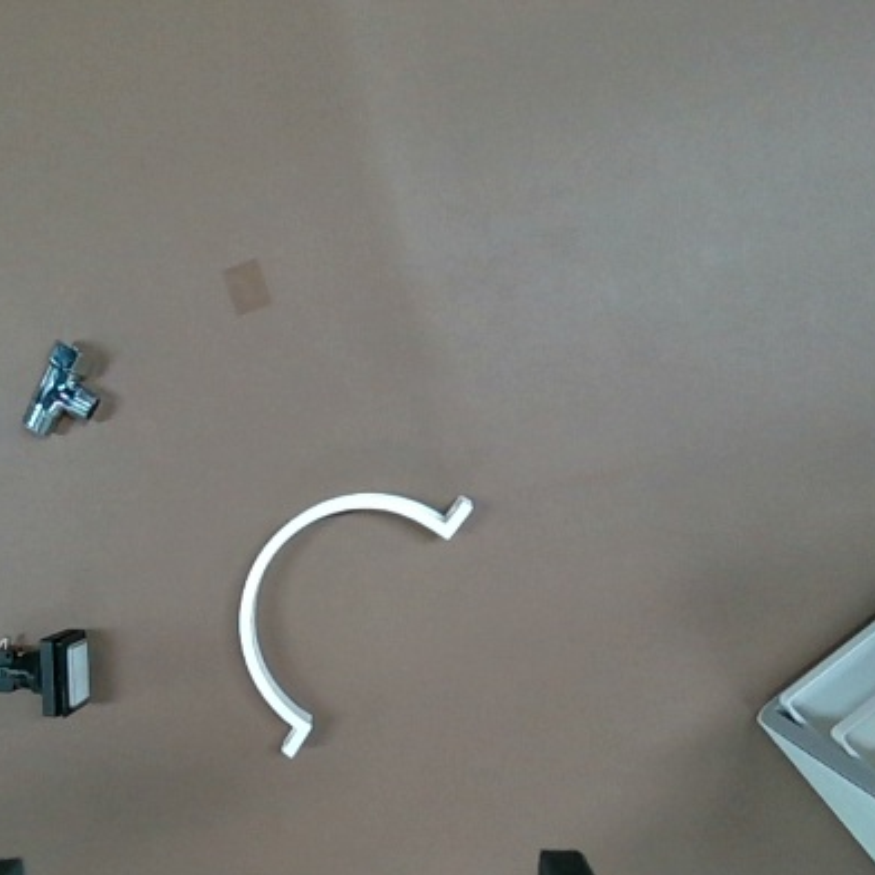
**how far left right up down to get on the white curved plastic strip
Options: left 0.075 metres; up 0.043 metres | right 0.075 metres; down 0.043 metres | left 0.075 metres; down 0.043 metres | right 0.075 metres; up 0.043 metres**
right 0.075 metres; up 0.043 metres

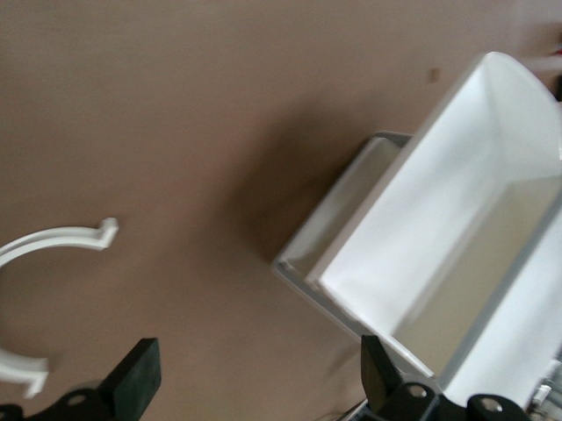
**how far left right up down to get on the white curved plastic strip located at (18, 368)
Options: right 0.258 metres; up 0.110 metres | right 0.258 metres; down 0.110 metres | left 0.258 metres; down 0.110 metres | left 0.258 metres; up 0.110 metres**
left 0.258 metres; down 0.110 metres

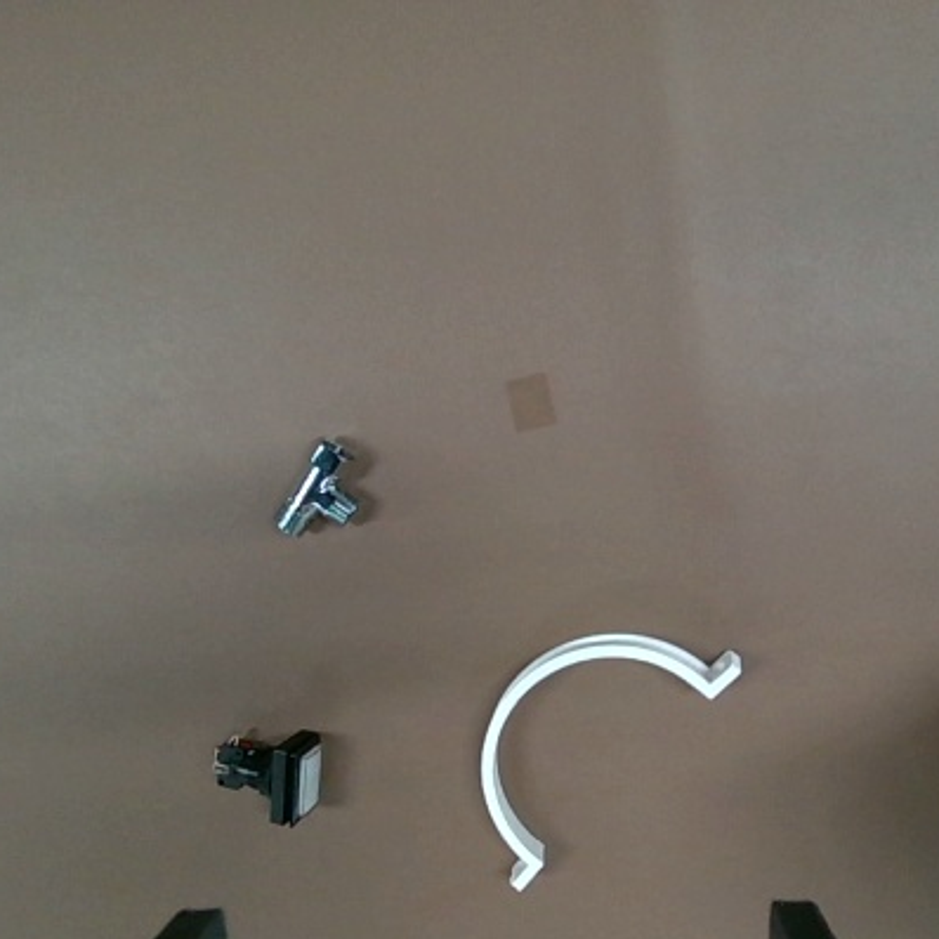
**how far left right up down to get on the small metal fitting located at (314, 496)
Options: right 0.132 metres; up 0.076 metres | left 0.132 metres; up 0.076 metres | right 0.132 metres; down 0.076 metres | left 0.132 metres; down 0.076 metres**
left 0.132 metres; up 0.076 metres

